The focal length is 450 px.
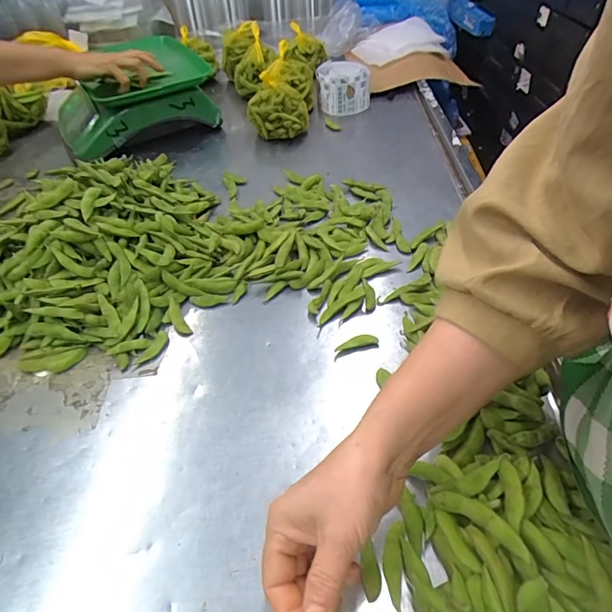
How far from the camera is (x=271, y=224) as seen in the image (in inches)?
25.31

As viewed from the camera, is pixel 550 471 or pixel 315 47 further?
pixel 315 47

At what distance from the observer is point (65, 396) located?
46.6 centimetres

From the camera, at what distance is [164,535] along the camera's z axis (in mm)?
366

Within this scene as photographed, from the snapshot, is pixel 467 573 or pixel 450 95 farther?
pixel 450 95

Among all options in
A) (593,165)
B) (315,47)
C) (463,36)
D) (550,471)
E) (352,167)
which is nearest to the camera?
(593,165)

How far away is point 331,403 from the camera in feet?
1.45

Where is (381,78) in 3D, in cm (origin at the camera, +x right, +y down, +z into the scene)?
(16.0, -47.9, 94.3)

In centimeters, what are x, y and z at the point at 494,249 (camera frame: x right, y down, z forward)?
(12.7, -3.8, 30.2)

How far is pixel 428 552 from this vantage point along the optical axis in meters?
0.35

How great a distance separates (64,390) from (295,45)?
85.1 centimetres

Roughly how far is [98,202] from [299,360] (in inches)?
13.01

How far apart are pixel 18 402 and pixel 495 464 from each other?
1.512 feet

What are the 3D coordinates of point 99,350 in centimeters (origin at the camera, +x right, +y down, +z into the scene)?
(-23.4, 5.0, 50.9)

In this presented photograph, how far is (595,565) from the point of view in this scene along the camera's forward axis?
0.31 m

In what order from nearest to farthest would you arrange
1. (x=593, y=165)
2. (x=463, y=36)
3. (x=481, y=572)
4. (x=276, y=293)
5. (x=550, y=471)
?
(x=593, y=165)
(x=481, y=572)
(x=550, y=471)
(x=276, y=293)
(x=463, y=36)

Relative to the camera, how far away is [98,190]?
577 millimetres

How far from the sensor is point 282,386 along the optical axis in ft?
1.52

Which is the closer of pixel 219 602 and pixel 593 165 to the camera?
pixel 593 165

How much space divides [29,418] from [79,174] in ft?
1.02

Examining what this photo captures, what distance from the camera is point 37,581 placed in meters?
0.35

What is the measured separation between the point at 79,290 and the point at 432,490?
1.417 feet

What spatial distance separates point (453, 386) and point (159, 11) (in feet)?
3.76
